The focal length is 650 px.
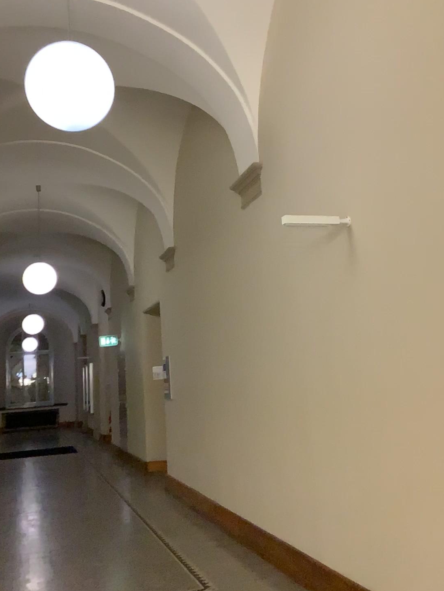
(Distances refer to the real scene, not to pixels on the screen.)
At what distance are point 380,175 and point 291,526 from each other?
272 centimetres

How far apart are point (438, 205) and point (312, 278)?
59.3 inches

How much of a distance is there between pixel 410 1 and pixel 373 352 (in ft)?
6.38

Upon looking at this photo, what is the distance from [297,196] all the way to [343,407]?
5.11ft

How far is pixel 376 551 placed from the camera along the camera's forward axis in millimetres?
3864

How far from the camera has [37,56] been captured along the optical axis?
11.4ft

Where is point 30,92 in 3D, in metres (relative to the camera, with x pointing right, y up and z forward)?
(-1.05, 1.11, 3.48)

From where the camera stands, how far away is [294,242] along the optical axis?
4.88 metres

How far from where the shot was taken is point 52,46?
11.3 feet

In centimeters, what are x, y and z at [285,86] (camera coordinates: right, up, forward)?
(48, 160, 489)

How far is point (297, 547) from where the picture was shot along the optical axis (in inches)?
189

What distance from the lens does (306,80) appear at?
179 inches

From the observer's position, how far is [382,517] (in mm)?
3787

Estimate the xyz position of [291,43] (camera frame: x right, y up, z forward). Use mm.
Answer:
(522, 1896, 4779)

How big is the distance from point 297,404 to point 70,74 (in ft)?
9.15

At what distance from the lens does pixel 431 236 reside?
3.23 metres

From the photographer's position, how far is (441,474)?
325 centimetres
